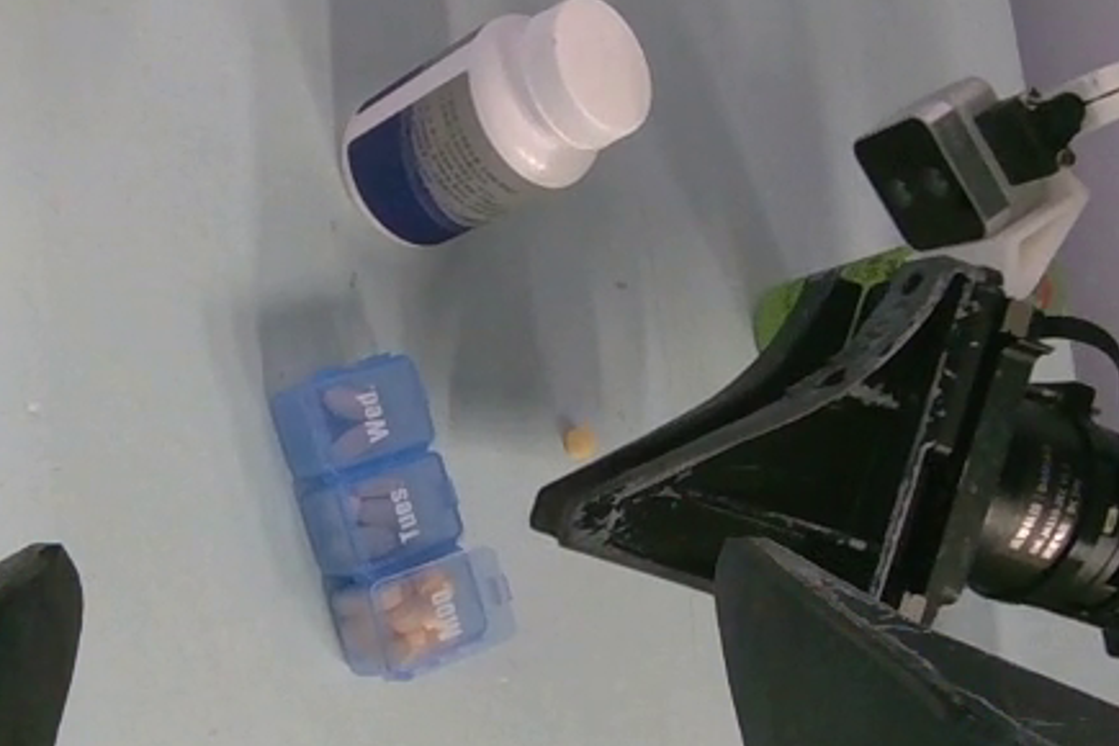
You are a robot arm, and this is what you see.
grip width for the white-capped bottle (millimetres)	47
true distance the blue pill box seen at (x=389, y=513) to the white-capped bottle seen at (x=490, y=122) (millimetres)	108
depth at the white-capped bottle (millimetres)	296
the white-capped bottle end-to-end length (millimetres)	94
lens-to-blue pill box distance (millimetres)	302
